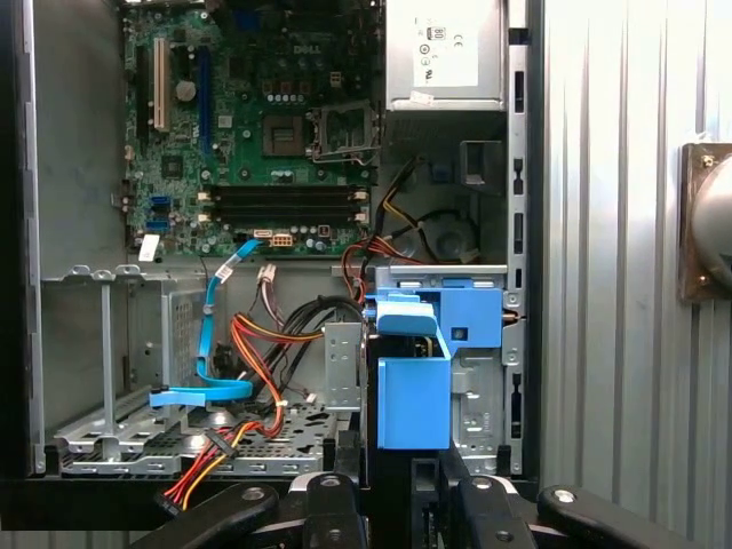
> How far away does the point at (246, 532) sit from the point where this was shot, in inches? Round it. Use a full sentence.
The depth of the point at (246, 532) is 4 inches.
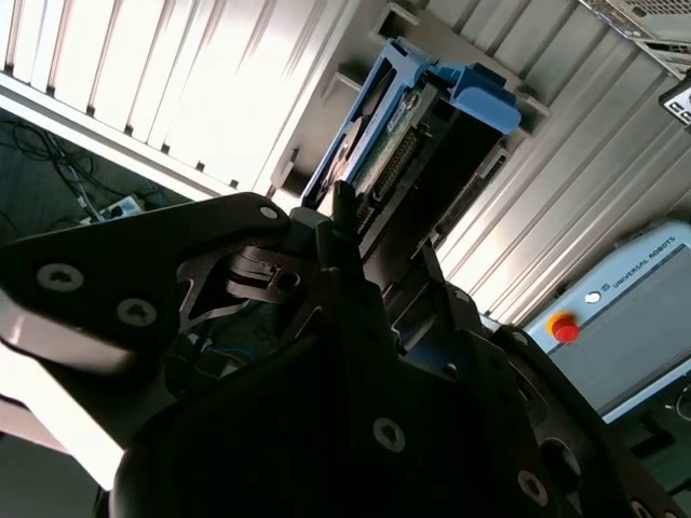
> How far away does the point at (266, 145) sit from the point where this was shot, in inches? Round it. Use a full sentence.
The depth of the point at (266, 145) is 18 inches.
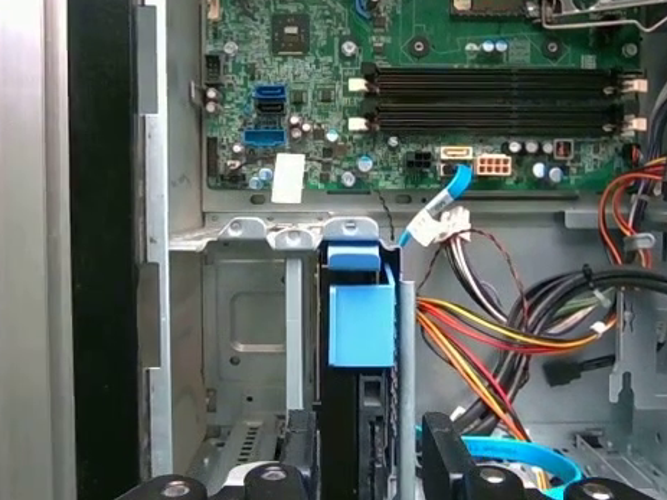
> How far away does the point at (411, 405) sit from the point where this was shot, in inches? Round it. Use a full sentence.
The depth of the point at (411, 405) is 8 inches.
